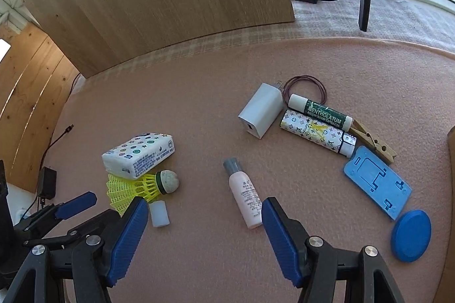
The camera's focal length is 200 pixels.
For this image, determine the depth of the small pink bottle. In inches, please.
Around 7 inches
